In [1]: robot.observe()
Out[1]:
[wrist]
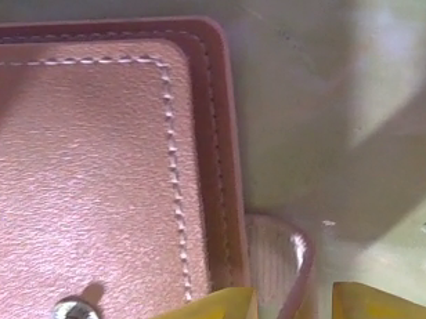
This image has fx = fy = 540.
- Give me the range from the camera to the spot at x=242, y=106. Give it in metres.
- 0.102 m
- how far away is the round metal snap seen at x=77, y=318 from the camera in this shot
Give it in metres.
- 0.110 m
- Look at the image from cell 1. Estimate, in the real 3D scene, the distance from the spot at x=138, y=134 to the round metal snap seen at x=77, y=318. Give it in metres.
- 0.041 m
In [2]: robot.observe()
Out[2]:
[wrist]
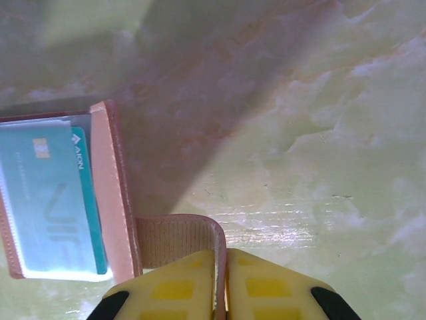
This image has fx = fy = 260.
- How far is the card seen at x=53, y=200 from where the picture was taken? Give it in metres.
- 0.142 m
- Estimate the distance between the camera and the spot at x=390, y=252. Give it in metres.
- 0.144 m
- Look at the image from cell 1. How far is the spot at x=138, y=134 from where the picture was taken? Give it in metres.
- 0.091 m
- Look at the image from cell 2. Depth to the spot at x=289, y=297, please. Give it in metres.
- 0.061 m
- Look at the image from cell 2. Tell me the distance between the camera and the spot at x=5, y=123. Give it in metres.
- 0.139 m
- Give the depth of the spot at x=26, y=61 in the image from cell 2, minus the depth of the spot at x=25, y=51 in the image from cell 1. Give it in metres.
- 0.057 m
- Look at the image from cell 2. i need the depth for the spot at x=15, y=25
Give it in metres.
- 0.143 m
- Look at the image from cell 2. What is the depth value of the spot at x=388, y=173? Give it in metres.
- 0.136 m
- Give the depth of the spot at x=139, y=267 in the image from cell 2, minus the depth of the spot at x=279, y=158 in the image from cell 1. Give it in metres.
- 0.034 m
